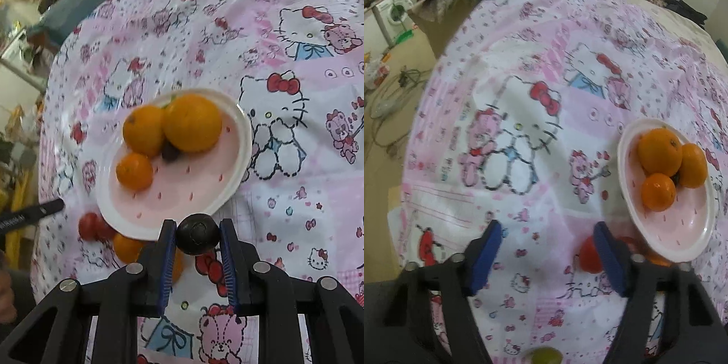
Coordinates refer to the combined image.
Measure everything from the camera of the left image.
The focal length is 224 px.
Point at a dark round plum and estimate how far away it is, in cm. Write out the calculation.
Location: (198, 234)
Edges: (198, 213), (198, 255)
Size in pixels = 255 - 213 = 42 px
True size ≈ 2.3 cm
Depth = focal length × true size / size in pixels = 224 × 2.3 / 42 = 12.3 cm
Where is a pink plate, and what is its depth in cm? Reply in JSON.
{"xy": [171, 197], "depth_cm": 24.5}
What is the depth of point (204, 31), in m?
0.302
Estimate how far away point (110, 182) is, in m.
0.273
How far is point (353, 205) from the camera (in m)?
0.160
